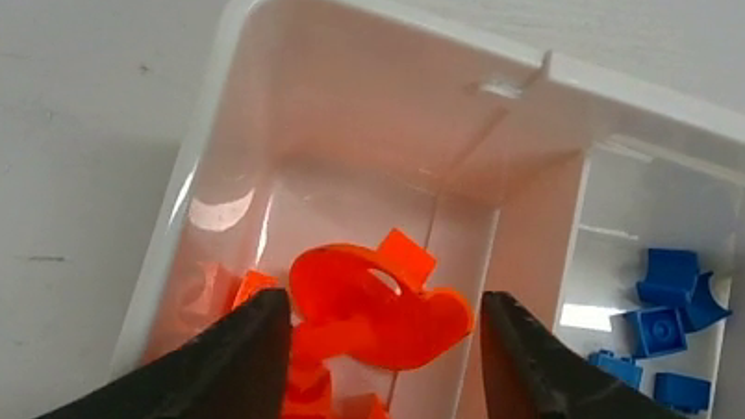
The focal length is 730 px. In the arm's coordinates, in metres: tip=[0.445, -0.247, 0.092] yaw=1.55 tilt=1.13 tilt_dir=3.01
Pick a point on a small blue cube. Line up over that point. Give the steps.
Small blue cube: pixel (684, 393)
Spot straight below the gripper: (355, 330)
Offset right in the picture ≈ 0.108 m
Offset up in the picture ≈ -0.019 m
Picture right, in the arm's axes = (cos(yaw), sin(yaw)) = (cos(1.55), sin(1.55)) = (0.021, 1.000)
Picture up, in the arm's axes = (-sin(yaw), cos(yaw)) = (-1.000, 0.021)
Move = offset right × picture right + offset up × picture up = 0.108 × (0.021, 1.000) + (-0.019) × (-1.000, 0.021) = (0.021, 0.108) m
Target = tip + move = (0.445, -0.247) + (0.021, 0.108) = (0.466, -0.139) m
Length of the move = √(0.021² + 0.108²) = 0.110 m
Lined up before moving (within 0.02 m)? 0.110 ≥ 0.02, so no
